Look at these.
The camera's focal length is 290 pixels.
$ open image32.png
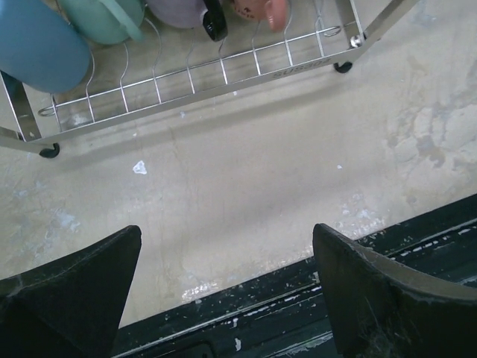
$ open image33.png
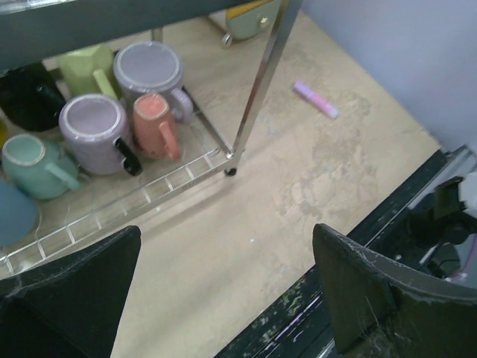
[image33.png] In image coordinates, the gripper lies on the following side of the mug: right.
